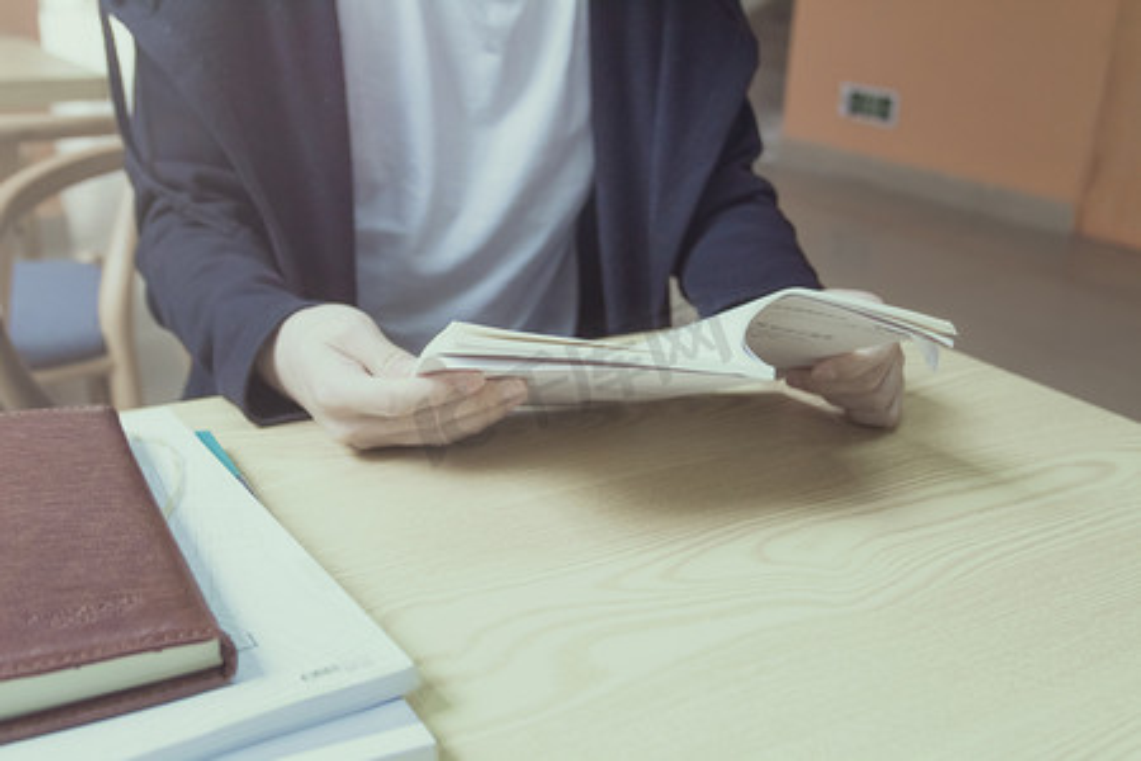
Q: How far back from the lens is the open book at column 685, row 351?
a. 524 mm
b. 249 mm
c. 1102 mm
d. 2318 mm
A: c. 1102 mm
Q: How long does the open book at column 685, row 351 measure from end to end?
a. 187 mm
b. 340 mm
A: b. 340 mm
